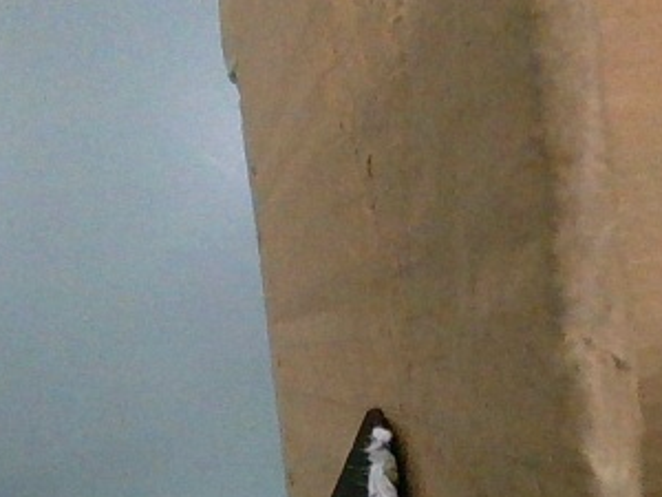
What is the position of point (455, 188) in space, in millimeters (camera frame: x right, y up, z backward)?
(10, 5, -69)

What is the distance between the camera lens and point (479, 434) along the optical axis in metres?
0.067

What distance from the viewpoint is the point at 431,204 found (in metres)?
0.075

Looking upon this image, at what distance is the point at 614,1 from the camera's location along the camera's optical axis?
26.4cm

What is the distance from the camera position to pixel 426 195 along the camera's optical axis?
0.075 metres

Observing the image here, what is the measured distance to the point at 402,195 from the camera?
0.271 ft

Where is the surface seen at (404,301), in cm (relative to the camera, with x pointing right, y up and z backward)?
(0.7, -0.5, -8.5)

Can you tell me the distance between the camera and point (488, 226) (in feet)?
0.207

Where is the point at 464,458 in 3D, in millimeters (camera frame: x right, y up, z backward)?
(11, -17, -70)

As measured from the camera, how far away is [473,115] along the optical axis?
0.063m

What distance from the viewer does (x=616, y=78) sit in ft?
0.848

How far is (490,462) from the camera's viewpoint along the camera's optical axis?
0.066 m

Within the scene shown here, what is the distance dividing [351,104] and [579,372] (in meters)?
0.052
